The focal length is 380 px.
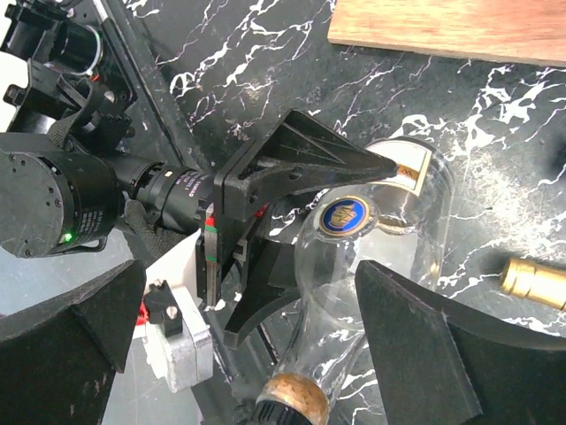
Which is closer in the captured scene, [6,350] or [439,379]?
[6,350]

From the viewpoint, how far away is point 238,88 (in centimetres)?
42.5

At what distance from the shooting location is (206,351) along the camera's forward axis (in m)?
0.19

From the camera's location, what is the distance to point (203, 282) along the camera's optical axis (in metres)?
0.24

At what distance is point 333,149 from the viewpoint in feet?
0.83

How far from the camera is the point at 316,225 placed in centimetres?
24.3

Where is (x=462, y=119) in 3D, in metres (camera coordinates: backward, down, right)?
(-0.344, -0.080, 0.155)

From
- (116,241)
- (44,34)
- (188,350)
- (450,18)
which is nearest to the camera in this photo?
(188,350)

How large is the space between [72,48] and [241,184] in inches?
15.81

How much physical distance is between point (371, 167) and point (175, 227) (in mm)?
131

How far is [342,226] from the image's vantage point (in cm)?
23.1

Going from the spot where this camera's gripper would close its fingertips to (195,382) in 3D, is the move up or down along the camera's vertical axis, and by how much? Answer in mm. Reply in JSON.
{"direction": "down", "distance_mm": 69}

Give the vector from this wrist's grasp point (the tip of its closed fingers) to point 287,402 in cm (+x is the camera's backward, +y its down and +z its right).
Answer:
(-0.8, 5.7, 1.5)

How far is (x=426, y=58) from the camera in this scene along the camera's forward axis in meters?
0.35

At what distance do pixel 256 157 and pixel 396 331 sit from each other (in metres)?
0.12

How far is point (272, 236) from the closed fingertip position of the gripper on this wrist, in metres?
0.26

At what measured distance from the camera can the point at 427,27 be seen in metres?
0.34

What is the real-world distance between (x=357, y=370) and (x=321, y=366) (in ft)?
0.75

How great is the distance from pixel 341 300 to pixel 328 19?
0.30 metres

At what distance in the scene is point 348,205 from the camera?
0.793 ft

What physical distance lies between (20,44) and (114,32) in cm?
13.2

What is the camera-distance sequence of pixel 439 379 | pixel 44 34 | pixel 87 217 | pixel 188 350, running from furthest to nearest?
pixel 44 34 → pixel 87 217 → pixel 188 350 → pixel 439 379

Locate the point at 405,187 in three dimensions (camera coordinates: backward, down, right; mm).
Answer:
(-246, -16, 76)

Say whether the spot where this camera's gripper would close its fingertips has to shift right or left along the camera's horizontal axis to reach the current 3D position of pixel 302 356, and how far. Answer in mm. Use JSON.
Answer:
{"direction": "right", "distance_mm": 22}

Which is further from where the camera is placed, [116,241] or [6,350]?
[116,241]

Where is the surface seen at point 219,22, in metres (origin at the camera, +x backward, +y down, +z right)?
(-0.433, -0.216, -0.072)
